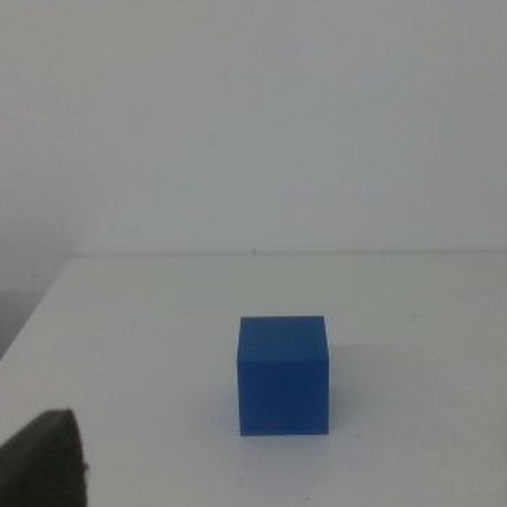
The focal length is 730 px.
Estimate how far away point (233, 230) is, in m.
0.648
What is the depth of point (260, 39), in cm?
57.6
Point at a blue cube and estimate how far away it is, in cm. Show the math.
Pixel: (281, 340)
Edges: (283, 316), (283, 433)
Span in pixels = 433 − 316 = 117 px
True span ≈ 6.9 cm
Depth = focal length × true span ÷ span in pixels = 730 × 6.9 ÷ 117 = 43.1 cm
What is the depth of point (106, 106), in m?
0.601
